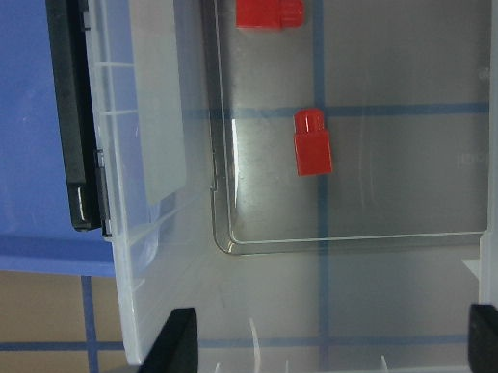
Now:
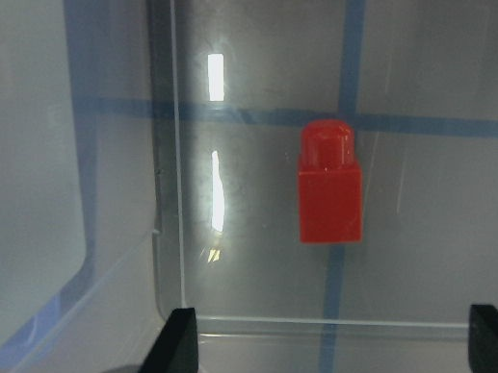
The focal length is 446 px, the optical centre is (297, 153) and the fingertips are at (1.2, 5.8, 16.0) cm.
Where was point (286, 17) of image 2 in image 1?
[281, 56]
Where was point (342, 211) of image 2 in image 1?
[320, 155]
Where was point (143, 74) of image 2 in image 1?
[204, 93]
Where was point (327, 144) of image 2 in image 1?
[308, 119]
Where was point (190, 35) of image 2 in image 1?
[229, 70]
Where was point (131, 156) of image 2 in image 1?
[200, 141]
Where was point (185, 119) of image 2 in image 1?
[228, 118]
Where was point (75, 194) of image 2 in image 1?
[182, 143]
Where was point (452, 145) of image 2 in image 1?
[382, 121]
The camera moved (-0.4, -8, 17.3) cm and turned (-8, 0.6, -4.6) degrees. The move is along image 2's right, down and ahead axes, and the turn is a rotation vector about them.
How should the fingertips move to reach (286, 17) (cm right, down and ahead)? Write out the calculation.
In image 1: (281, 56)
Lens distortion: small
With the camera's turn undone = (281, 56) rotated by (8, -0.6, 4.6) degrees = (286, -13)
Shift in y = -13 - 17 = -30 px
Pixels from centre = -13 - 153 = -166 px
Depth = (focal length · move down - pixels from centre · move ahead) / shift = (446 · (-8) - (-166) · 17.3) / (-30) = (-3568 - (-2871.8)) / (-30) = -696.2 / (-30) = 23.2 cm
Right of the camera = (x - centre x) · depth / focal length = (286 - 297) · 23.2 / 446 = -0.6 cm
Down from the camera = (y - centre y) · depth / focal length = (17 - 153) · 23.2 / 446 = -7.1 cm
Offset = (right, down, depth) - fingertips = (-0.6, -7.1, 23.2) - (1.2, 5.8, 16.0) = (-1.8, -12.9, 7.2) cm
Is that point where the fingertips would close? no
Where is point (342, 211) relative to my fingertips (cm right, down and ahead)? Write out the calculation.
In image 1: (320, 155)
Lens distortion: small
With the camera's turn undone = (320, 155) rotated by (8, -0.6, 4.6) degrees = (318, 94)
Shift in y = 94 - 211 = -117 px
Pixels from centre = 94 - 153 = -59 px
Depth = (focal length · move down - pixels from centre · move ahead) / shift = (446 · (-8) - (-59) · 17.3) / (-117) = (-3568 - (-1020.7)) / (-117) = -2547.3 / (-117) = 21.8 cm
Right of the camera = (x - centre x) · depth / focal length = (342 - 297) · 21.8 / 446 = 2.2 cm
Down from the camera = (y - centre y) · depth / focal length = (211 - 153) · 21.8 / 446 = 2.8 cm
Offset = (right, down, depth) - fingertips = (2.2, 2.8, 21.8) - (1.2, 5.8, 16.0) = (1.0, -3.0, 5.8) cm
Is that point where the fingertips would close? no
